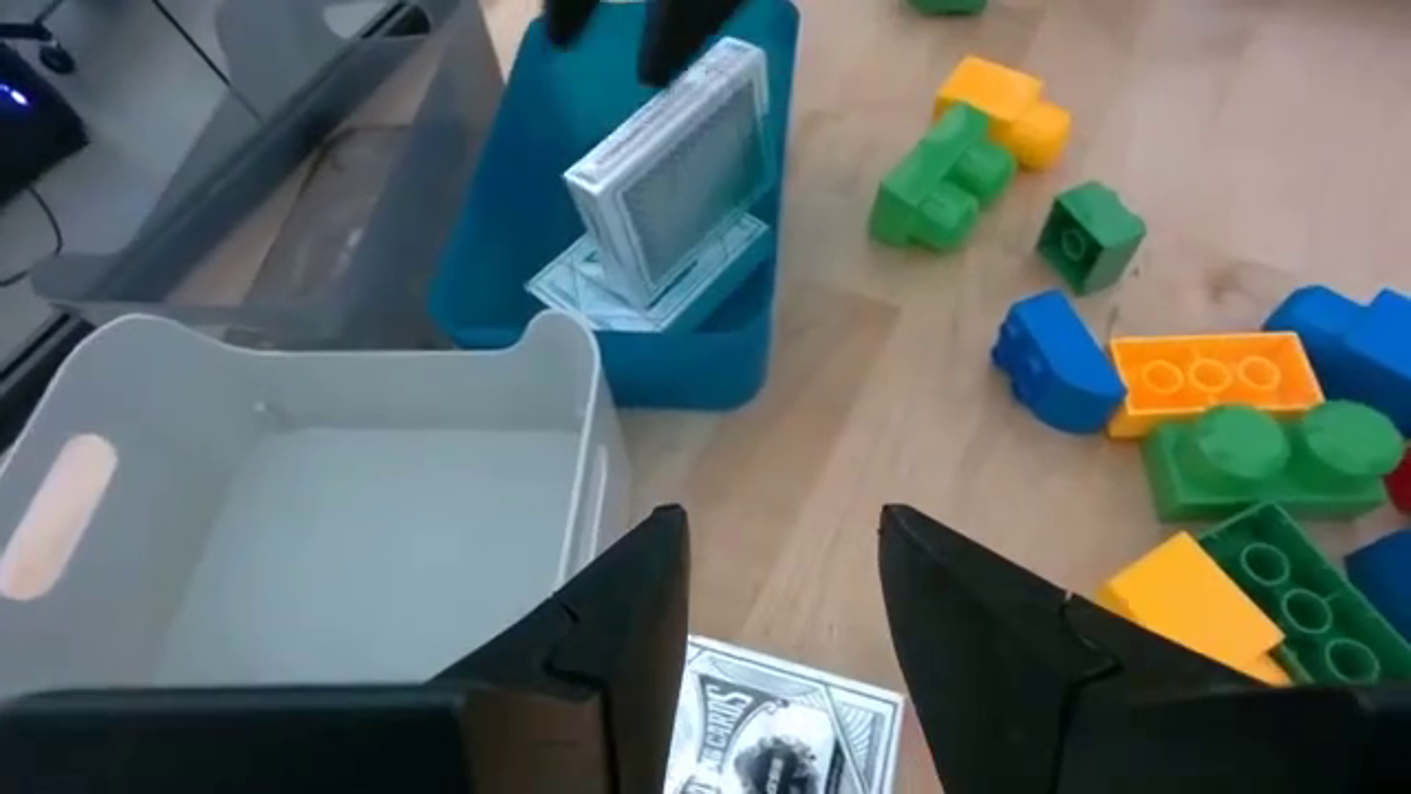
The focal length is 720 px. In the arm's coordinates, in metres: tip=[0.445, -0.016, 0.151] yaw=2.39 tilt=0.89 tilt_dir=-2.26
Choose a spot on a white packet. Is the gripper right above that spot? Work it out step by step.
White packet: pixel (673, 186)
Spot straight below the gripper: (774, 683)
Gap right in the image: about -0.032 m
Gap up in the image: about 0.173 m
Image right, in the arm's axes = (cos(yaw), sin(yaw)) = (cos(2.39), sin(2.39)) = (-0.731, 0.683)
Image up, in the arm's axes = (-sin(yaw), cos(yaw)) = (-0.683, -0.731)
Move = gap right * image right + gap up * image up = -0.032 * (-0.731, 0.683) + 0.173 * (-0.683, -0.731) = (-0.095, -0.148) m
Goal = tip + move = (0.445, -0.016) + (-0.095, -0.148) = (0.350, -0.164) m
Length of the move = sqrt((-0.095)^2 + (-0.148)^2) = 0.176 m
Lined up (within 0.02 m)? 0.176 >= 0.02, so no
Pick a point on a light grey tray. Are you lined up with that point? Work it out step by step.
Light grey tray: pixel (289, 508)
Spot straight below the gripper: (774, 683)
Gap right in the image: about -0.201 m
Gap up in the image: about 0.075 m
Image right, in the arm's axes = (cos(yaw), sin(yaw)) = (cos(2.39), sin(2.39)) = (-0.731, 0.683)
Image up, in the arm's axes = (-sin(yaw), cos(yaw)) = (-0.683, -0.731)
Move = gap right * image right + gap up * image up = -0.201 * (-0.731, 0.683) + 0.075 * (-0.683, -0.731) = (0.096, -0.192) m
Goal = tip + move = (0.445, -0.016) + (0.096, -0.192) = (0.541, -0.208) m
Length of the move = sqrt(0.096^2 + (-0.192)^2) = 0.215 m
Lined up (within 0.02 m)? 0.215 >= 0.02, so no
